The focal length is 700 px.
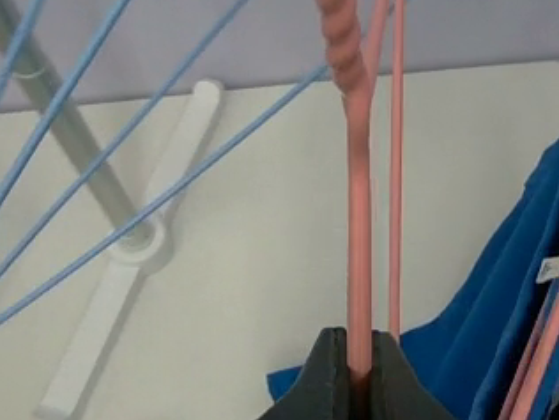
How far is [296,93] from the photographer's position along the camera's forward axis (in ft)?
2.394

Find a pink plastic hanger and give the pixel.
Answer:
(347,93)

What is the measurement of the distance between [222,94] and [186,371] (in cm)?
28.9

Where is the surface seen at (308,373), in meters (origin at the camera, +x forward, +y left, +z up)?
(0.114, -0.005, -0.027)

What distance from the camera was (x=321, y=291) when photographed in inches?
24.61

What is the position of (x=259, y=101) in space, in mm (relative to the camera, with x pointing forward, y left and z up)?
(745, 19, 112)

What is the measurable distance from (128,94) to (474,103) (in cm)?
36.4

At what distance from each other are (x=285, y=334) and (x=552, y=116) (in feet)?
1.155

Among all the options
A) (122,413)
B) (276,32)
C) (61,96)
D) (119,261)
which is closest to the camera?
(61,96)

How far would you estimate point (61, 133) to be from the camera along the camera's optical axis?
19.68 inches

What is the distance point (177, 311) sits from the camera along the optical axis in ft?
2.082

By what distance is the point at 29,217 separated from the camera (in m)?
0.707

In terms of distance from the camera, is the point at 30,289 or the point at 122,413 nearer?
the point at 122,413

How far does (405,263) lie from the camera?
0.628 meters

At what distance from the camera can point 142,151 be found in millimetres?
732

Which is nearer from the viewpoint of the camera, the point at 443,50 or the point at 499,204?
the point at 499,204

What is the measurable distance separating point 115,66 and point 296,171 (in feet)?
0.685

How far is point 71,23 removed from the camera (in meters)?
0.676
